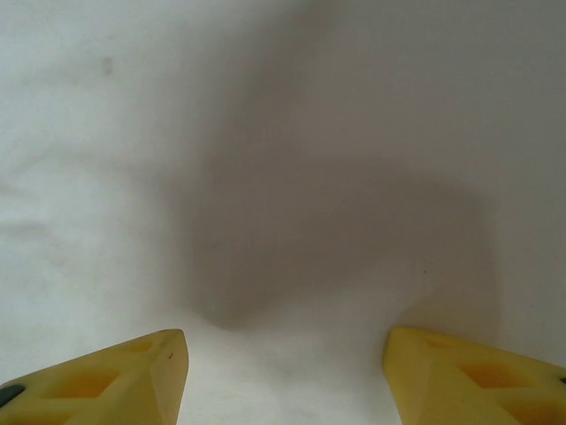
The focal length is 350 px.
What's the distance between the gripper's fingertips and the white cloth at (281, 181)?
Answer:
roughly 1.7 in
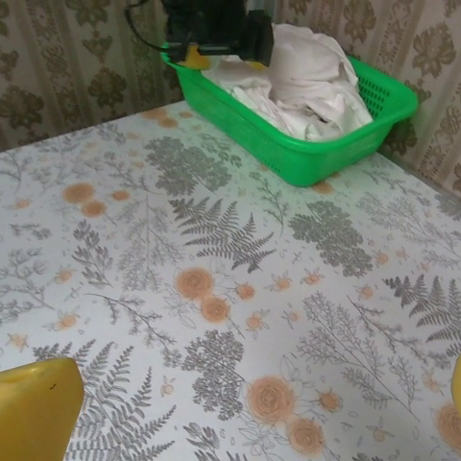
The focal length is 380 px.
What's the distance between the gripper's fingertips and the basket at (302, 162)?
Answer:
roughly 16.1 in
